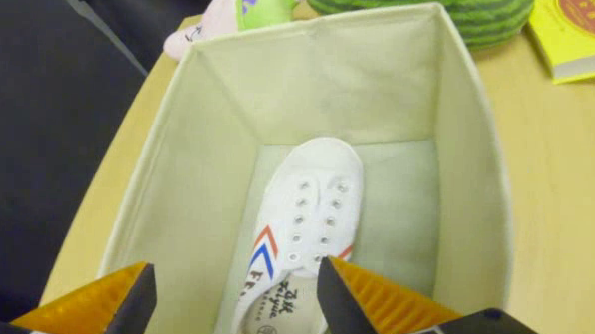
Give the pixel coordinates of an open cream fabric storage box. (474, 174)
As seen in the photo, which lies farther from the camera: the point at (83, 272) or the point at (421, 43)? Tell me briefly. The point at (83, 272).
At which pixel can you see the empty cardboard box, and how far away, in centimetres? I can't tell, because I don't see any empty cardboard box.
